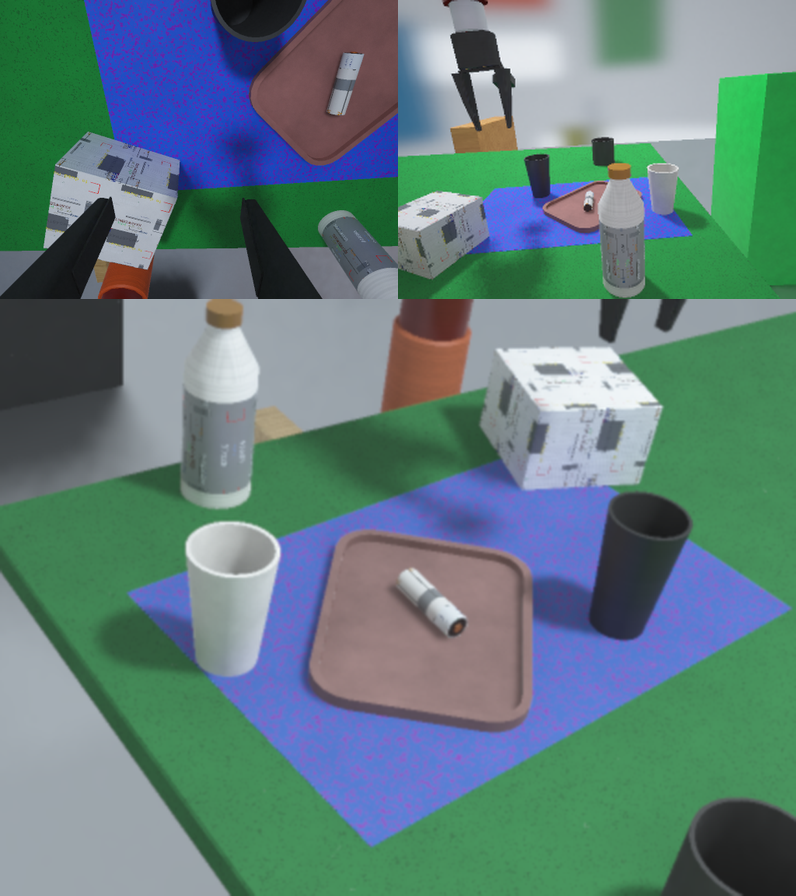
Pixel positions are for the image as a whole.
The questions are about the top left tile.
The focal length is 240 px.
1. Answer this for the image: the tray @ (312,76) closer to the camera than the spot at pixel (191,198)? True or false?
true
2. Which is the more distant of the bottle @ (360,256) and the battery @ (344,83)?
The bottle sits farther back.
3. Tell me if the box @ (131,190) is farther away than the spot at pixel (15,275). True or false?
false
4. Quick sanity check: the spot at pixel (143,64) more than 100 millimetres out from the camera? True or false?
true
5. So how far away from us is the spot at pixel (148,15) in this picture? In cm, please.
I'd estimate 25.8 centimetres.
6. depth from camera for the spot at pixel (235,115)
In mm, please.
Looks like 312 millimetres.
